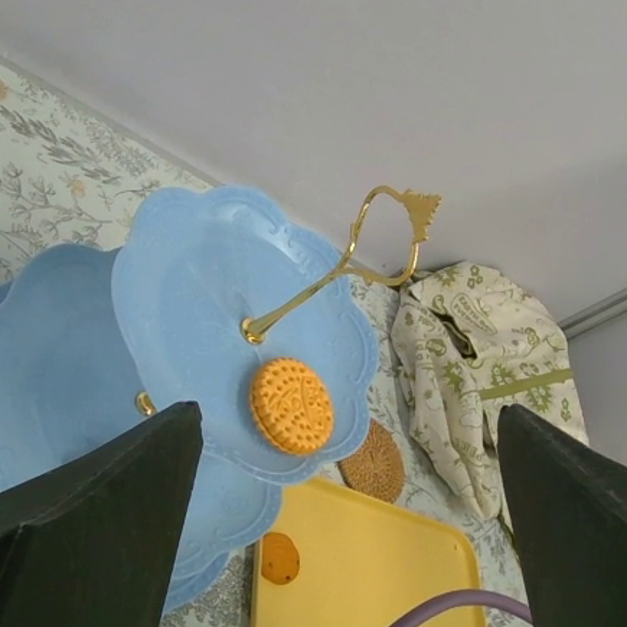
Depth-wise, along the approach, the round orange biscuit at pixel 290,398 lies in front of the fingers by 8.5cm.
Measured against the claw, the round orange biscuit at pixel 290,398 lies left.
